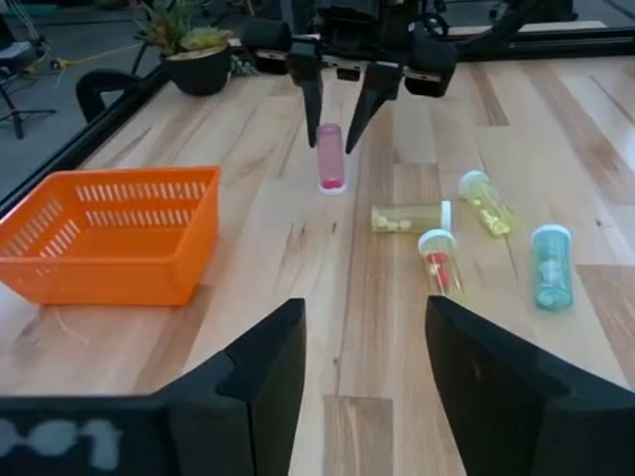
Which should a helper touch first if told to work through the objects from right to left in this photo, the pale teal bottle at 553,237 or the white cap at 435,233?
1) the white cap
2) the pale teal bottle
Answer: 2) the pale teal bottle
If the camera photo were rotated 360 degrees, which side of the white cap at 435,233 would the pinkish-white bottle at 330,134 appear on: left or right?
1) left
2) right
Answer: 1) left
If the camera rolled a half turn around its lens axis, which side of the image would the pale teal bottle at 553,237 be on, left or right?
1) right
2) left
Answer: 2) left
